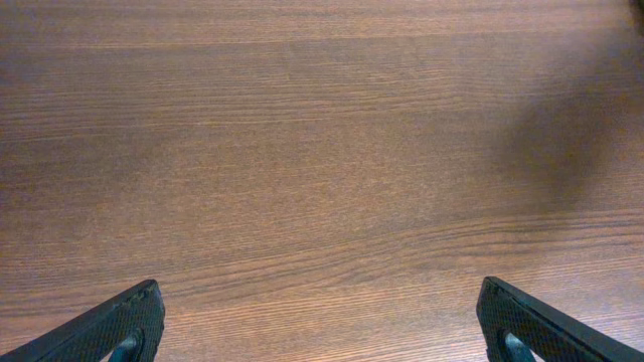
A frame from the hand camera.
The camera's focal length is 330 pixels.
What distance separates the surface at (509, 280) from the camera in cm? 31.1 centimetres
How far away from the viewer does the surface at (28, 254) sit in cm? 28.0 centimetres
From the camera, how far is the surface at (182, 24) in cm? 37.3 centimetres
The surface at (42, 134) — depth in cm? 31.6 centimetres
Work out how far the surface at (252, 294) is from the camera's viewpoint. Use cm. 28.6 centimetres
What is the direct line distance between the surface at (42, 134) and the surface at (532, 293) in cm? 49.8 centimetres
